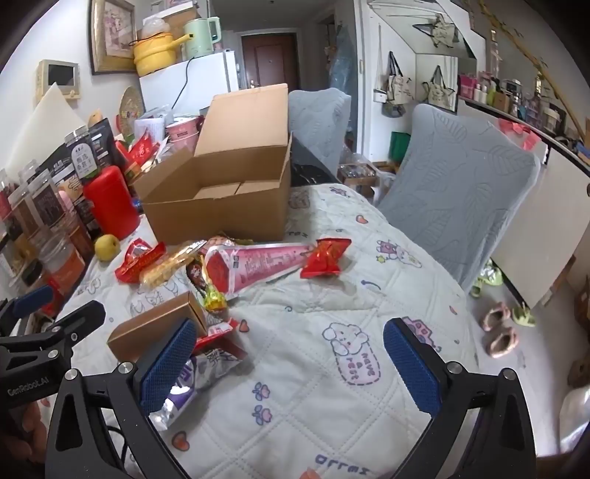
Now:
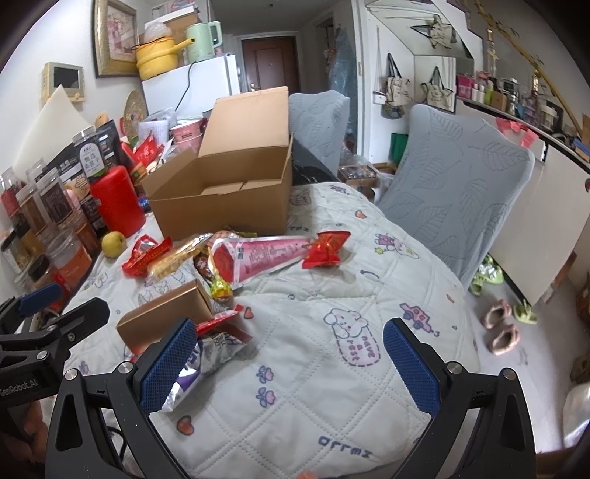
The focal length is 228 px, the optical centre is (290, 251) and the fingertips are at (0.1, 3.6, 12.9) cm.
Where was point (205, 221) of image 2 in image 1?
[200, 224]
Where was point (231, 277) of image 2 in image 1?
[226, 287]
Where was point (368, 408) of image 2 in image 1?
[366, 428]
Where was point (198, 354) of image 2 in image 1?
[191, 371]
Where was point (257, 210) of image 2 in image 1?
[254, 215]
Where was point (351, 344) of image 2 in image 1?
[351, 362]
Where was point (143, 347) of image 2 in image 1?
[136, 358]
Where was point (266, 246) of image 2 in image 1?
[262, 254]
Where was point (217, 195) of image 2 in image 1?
[211, 199]
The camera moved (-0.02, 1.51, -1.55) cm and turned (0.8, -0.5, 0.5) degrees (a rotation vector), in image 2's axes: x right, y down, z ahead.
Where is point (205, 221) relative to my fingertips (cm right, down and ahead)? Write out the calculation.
In image 1: (200, 224)
Lens distortion: small
Corrected for the turn = (200, 224) rotated by (-0.8, 0.5, -0.5) degrees = (202, 228)
Parallax in y = 228 − 221 = 7 px, too small to triangulate
Depth ≈ 34.5 cm
Right of the camera ≈ -13.5 cm
Down from the camera ≈ -4.9 cm
From the fingertips = (right, down, depth) − fingertips = (-13.5, -4.9, 34.5) − (0.1, 3.6, 12.9) = (-13.6, -8.5, 21.6) cm
Between the fingers? no
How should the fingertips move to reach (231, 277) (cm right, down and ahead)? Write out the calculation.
In image 1: (226, 287)
Lens distortion: small
Corrected for the turn = (226, 287) rotated by (-0.8, 0.5, -0.5) degrees = (228, 291)
Parallax in y = 291 − 277 = 14 px
Pixels from centre = 291 − 251 = 40 px
Depth = (focal length × move down − pixels from centre × move ahead) ÷ parallax = (228 × 1.51 − 40 × (-1.55)) ÷ 14 = (344.28 − (-62)) ÷ 14 = 406.28 ÷ 14 = 29.0 cm
Right of the camera ≈ -7.7 cm
Down from the camera ≈ 3.4 cm
From the fingertips = (right, down, depth) − fingertips = (-7.7, 3.4, 29.0) − (0.1, 3.6, 12.9) = (-7.8, -0.2, 16.1) cm
Between the fingers? no
